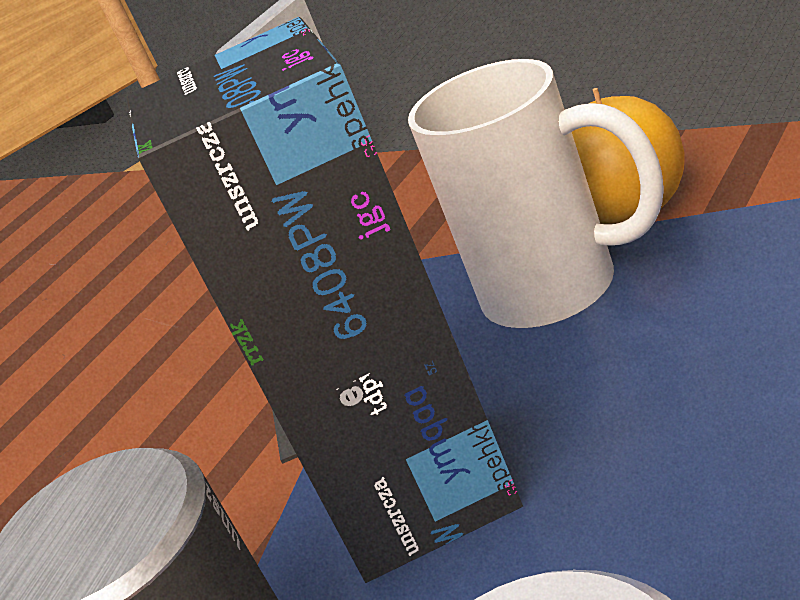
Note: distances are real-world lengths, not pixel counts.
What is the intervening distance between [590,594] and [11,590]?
179 mm

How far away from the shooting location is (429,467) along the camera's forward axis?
428 millimetres

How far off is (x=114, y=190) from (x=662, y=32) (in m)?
1.880

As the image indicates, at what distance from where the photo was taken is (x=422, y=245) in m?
0.650

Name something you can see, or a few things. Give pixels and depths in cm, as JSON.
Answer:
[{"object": "mug", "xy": [526, 189], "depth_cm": 50.7}]

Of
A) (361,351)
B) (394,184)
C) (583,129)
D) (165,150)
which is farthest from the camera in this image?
(394,184)

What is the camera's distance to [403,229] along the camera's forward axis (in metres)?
0.382

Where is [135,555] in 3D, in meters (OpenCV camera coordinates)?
(-0.074, 0.072, 0.325)

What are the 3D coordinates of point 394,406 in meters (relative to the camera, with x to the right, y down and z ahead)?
(-0.002, 0.038, 0.412)

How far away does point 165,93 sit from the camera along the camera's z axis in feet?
1.281

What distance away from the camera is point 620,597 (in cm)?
23.6

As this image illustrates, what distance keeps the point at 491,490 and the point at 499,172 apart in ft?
0.464

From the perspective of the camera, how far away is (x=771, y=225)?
544mm

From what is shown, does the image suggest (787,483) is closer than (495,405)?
Yes

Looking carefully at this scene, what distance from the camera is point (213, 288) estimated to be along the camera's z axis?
37.4 cm

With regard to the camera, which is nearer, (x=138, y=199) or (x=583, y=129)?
(x=583, y=129)

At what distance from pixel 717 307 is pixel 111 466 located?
0.900ft

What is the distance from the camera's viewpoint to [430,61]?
2.890 meters
